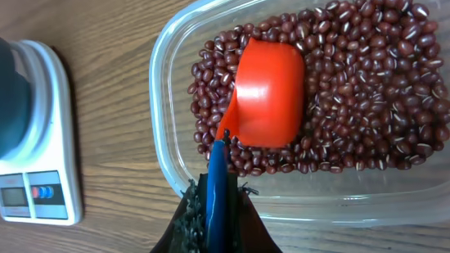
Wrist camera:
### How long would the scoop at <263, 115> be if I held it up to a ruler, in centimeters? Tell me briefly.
The maximum extent of the scoop at <263, 115> is roughly 5.7 cm.

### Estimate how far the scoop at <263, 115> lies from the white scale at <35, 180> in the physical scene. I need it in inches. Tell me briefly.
Going straight from the white scale at <35, 180> to the scoop at <263, 115> covers 12.1 in.

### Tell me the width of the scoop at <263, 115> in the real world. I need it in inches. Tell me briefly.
Width-wise, the scoop at <263, 115> comes in at 1.5 in.

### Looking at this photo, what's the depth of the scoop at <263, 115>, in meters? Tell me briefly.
The scoop at <263, 115> sits 0.134 m from the camera.

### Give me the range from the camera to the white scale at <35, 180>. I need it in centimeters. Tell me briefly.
The white scale at <35, 180> lies at roughly 30.7 cm from the camera.

